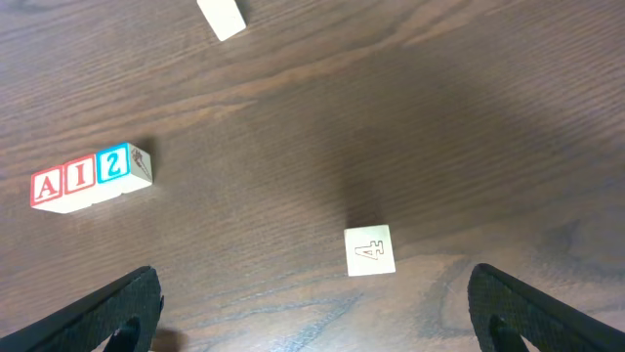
Prompt: Forward distance along the tool axis, fingertips to the cube seen at (48, 184)?
Response: 16.0 centimeters

Prompt: Give the horizontal offset in the image from the fingertips to the cube seen at (48, 184).
Response: Left: 21.8 centimeters

